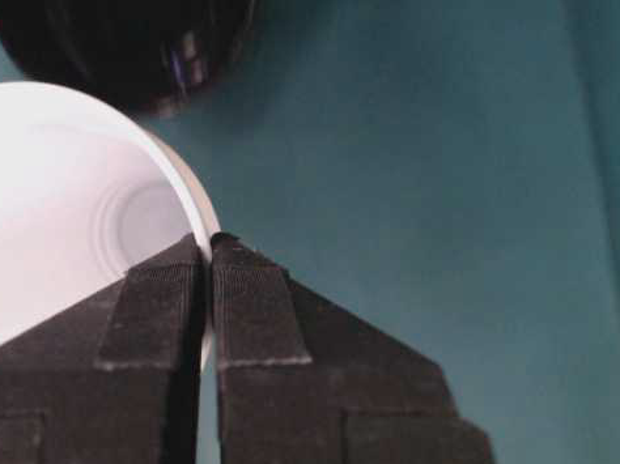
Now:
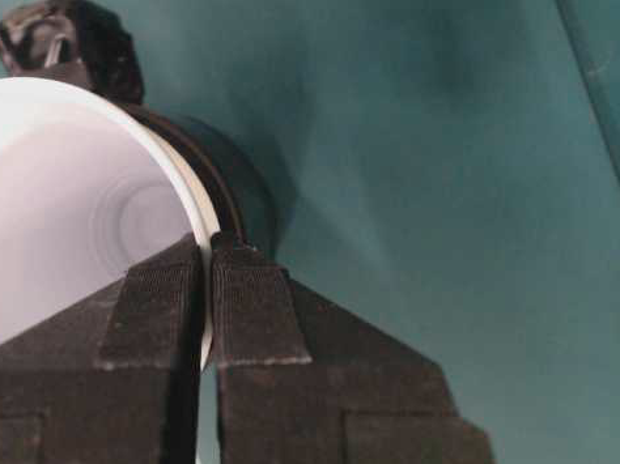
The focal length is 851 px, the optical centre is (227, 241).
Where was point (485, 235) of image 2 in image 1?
[460, 33]
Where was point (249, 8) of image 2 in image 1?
out of view
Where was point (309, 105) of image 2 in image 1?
out of view
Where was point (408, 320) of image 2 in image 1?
[384, 105]
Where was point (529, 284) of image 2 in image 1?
[492, 80]
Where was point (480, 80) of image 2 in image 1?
out of view
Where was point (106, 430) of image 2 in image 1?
on the gripper
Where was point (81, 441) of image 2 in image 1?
on the gripper
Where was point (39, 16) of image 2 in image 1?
out of view
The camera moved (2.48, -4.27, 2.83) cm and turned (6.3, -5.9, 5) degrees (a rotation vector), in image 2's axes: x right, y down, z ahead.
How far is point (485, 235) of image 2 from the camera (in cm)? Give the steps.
In image 1: (460, 33)
Lens distortion: small
With the camera's turn undone = (460, 33) rotated by (-6.3, 5.9, -5) degrees = (535, 101)
Disparity in y = 101 − 235 = -134 px
Pixels from centre = 101 − 241 = -140 px
Depth = (focal length × move down − pixels from centre × move ahead) ÷ disparity = (851 × (-4.27) − (-140) × 2.83) ÷ (-134) = (-3633.77 − (-396.2)) ÷ (-134) = -3237.57 ÷ (-134) = 24.2 cm
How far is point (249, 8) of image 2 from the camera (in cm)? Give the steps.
In image 1: out of view, so can't triangulate
Estimated depth ≈ 24.9 cm
